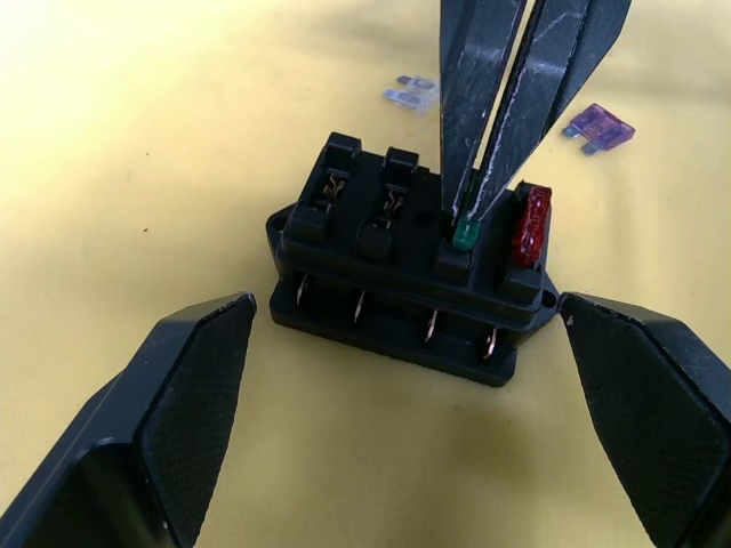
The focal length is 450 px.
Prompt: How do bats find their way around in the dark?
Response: Many bats use echolocation, making high-pitched calls and listening for the echoes.

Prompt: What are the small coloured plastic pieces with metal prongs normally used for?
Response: They are blade fuses, which protect electrical circuits by breaking the connection when too much current flows.

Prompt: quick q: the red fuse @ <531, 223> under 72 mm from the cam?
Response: No

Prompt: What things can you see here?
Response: A black fuse holder, red, green, purple and clear blade fuses, a dark two-pronged tool, and dark gripper jaws on a yellow surface.

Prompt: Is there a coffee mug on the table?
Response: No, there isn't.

